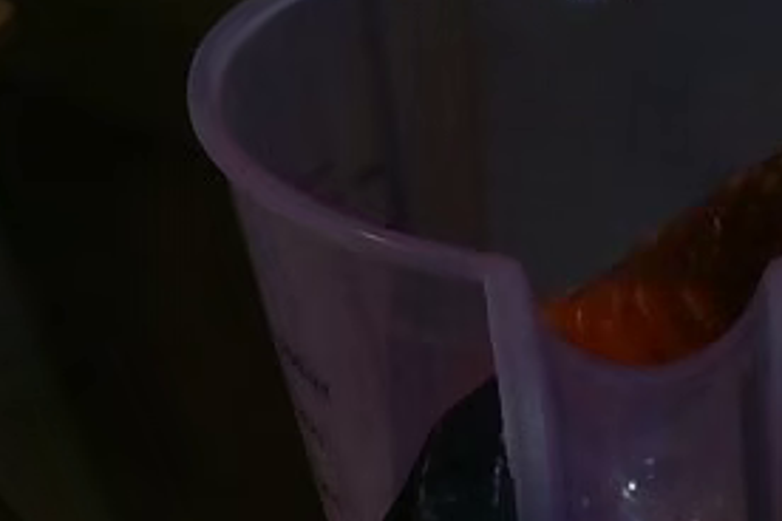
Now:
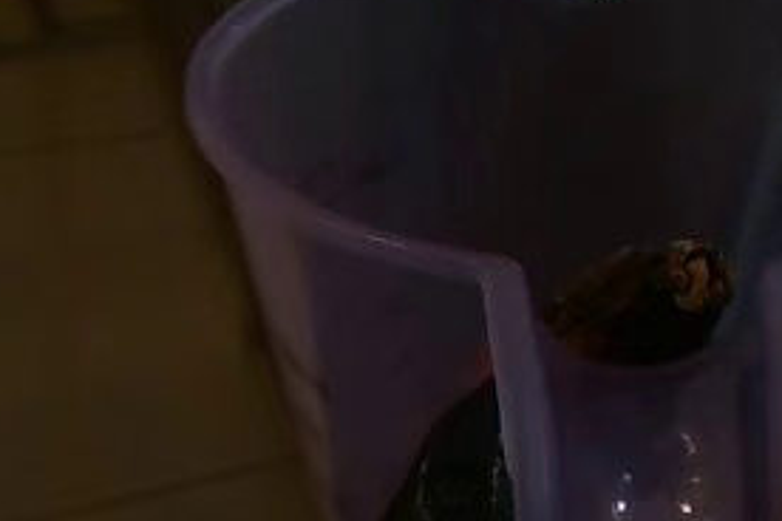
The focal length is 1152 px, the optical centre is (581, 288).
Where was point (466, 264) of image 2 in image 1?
on the gripper
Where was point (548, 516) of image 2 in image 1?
on the gripper
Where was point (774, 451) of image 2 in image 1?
on the gripper
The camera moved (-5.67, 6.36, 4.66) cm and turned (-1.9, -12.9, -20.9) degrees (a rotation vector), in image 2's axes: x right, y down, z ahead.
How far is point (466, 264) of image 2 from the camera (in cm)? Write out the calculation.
Match in image 1: it moves with the camera, so can't triangulate
Depth ≈ 9.2 cm
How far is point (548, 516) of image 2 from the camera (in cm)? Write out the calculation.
Match in image 1: it moves with the camera, so can't triangulate
Depth ≈ 7.9 cm
